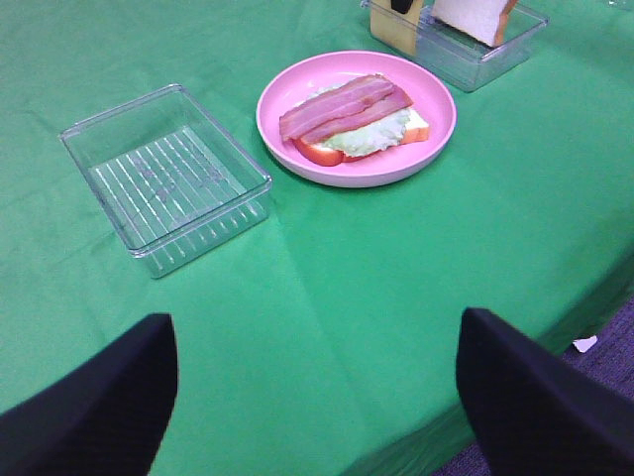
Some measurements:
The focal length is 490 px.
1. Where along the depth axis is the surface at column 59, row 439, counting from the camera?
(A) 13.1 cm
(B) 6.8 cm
(B) 6.8 cm
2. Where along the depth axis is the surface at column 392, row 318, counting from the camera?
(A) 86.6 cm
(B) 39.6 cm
(B) 39.6 cm
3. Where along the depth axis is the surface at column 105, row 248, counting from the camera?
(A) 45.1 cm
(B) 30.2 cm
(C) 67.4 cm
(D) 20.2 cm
(A) 45.1 cm
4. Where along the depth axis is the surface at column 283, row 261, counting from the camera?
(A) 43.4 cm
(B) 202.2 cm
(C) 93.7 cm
(A) 43.4 cm
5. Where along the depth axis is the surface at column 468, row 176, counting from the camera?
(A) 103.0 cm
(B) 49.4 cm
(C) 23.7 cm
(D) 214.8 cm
(B) 49.4 cm
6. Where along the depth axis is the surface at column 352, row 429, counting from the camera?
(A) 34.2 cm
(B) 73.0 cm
(A) 34.2 cm
